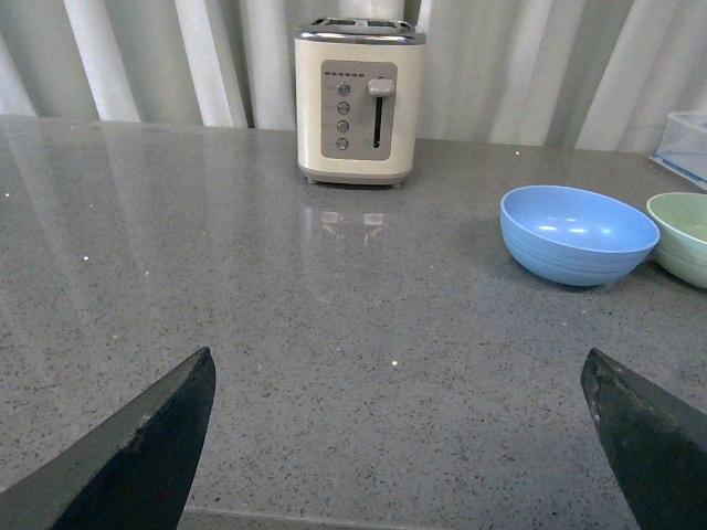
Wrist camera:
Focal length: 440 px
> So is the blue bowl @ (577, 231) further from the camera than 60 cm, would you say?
no
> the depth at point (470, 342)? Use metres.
0.327 m
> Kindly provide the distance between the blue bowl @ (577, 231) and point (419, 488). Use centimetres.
33.0 cm
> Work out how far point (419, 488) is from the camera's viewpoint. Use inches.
9.0 in
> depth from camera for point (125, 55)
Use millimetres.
745 mm
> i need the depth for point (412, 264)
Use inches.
16.5 in
